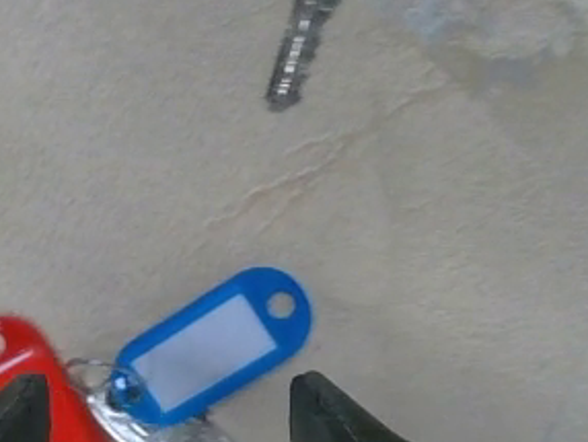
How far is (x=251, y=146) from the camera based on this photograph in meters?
0.176

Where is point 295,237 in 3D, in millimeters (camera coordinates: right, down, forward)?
(0, 4, 179)

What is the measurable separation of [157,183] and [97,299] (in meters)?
0.029

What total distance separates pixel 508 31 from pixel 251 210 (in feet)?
0.207

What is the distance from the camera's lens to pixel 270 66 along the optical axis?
0.569 ft

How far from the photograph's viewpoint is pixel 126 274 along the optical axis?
0.584 feet

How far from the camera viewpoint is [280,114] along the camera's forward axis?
0.175 m

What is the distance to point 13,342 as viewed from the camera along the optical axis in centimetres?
17.7

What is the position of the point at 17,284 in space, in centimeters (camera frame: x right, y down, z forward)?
(-6.3, 1.4, 17.7)

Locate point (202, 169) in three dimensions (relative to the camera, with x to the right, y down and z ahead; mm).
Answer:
(-20, -11, 176)

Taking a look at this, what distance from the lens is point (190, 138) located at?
17.5 centimetres

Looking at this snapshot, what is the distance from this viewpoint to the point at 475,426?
0.187m

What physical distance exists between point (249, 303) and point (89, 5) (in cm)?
7.2

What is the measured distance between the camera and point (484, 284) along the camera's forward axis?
0.182 metres

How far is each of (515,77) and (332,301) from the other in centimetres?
5.9

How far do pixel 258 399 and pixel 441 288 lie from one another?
0.156 feet

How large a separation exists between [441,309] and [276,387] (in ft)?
0.132

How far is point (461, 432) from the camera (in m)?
0.187
